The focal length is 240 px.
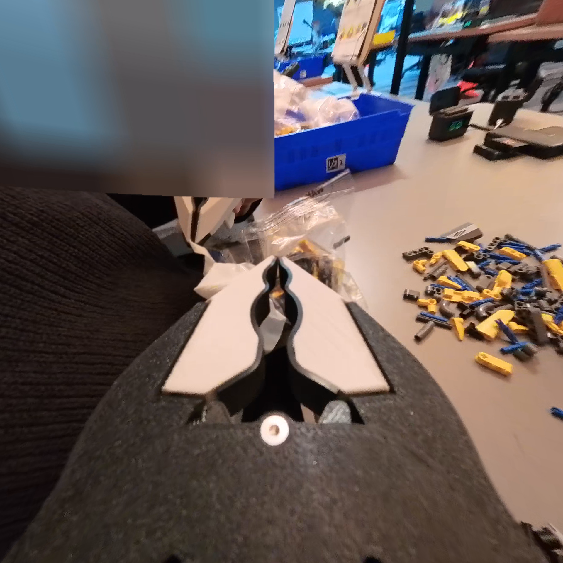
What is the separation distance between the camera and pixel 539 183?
38.1cm

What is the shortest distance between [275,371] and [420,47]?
10.727ft

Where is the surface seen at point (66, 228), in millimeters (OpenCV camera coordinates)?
(-156, -38, 171)

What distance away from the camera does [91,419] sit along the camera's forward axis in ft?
0.202

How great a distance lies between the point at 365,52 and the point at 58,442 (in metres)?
1.383

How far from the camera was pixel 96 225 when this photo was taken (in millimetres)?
194

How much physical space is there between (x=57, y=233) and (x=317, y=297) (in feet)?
0.614

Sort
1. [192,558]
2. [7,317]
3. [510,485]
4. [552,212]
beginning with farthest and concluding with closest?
[552,212], [510,485], [7,317], [192,558]

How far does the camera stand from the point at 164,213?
38.6 cm

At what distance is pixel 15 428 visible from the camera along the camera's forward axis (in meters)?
0.111

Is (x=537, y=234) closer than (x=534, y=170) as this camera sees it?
Yes

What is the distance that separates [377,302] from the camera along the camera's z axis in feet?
0.873

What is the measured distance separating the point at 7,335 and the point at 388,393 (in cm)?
18.3

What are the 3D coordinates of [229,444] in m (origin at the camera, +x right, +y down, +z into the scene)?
(-0.011, 0.034, 0.050)

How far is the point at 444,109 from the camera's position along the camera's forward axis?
1.768ft

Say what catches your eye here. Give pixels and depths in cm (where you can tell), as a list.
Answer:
- beige table [426, 213]: 36.9 cm
- clear plastic bag [307, 240]
- bright blue bin [350, 137]: 44.5 cm

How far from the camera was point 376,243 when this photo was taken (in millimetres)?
337

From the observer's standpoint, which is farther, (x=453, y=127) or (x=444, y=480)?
(x=453, y=127)
